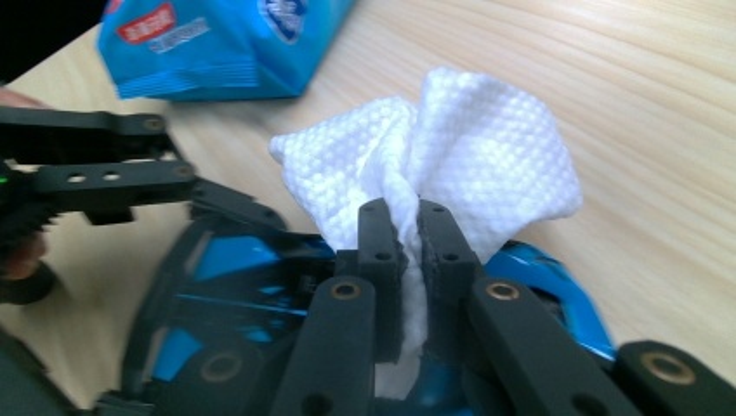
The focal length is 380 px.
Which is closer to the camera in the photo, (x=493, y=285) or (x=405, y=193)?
(x=493, y=285)

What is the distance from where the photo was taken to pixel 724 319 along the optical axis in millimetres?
111

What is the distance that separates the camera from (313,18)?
0.717 feet

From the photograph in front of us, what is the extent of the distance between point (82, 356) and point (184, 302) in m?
0.081

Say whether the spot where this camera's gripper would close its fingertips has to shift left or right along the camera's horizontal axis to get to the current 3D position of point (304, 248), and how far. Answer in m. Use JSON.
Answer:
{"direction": "left", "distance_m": 0.031}

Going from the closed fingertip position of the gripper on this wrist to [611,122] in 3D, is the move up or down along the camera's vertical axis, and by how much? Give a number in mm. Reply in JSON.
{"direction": "up", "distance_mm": 42}

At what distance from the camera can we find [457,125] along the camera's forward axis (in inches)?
3.92

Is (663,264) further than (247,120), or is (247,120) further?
(247,120)

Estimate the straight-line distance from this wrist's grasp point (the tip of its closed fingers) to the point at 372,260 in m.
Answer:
0.043

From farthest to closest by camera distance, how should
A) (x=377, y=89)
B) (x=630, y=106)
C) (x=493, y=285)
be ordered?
(x=377, y=89) → (x=630, y=106) → (x=493, y=285)

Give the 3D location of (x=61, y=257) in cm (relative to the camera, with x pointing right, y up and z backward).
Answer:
(-16.9, -2.8, -20.6)

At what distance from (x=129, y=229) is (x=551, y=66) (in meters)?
0.231

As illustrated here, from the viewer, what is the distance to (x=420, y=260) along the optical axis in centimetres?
8.2

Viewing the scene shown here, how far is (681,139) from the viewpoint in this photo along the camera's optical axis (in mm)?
143

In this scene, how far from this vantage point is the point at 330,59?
0.229 m

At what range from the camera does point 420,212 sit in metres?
0.087

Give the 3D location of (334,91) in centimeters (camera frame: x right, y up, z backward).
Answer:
(-1.9, 6.6, -21.3)

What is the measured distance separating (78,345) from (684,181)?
0.853 ft

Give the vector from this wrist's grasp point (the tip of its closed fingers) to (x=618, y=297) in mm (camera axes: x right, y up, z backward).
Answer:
(73, -23, -9)

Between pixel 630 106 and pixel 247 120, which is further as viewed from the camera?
pixel 247 120

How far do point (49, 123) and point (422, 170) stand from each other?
0.126m

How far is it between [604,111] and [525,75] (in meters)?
0.040

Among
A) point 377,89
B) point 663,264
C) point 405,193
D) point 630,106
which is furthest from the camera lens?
point 377,89

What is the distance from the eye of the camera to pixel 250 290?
0.126 metres

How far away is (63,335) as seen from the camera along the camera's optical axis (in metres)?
0.178

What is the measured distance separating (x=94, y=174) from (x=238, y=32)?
0.308 ft

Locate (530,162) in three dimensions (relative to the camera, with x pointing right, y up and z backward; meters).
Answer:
(0.045, 0.013, -0.105)
